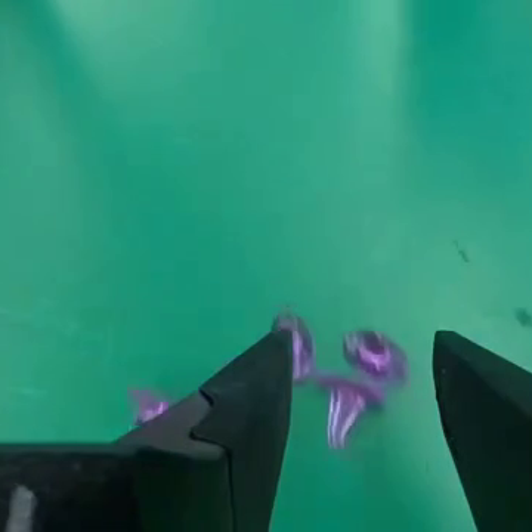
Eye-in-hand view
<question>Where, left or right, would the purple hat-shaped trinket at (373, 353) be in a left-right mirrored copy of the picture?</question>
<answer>left</answer>
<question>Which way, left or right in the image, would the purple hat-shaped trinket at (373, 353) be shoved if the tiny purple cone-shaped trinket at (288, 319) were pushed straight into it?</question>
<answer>right</answer>
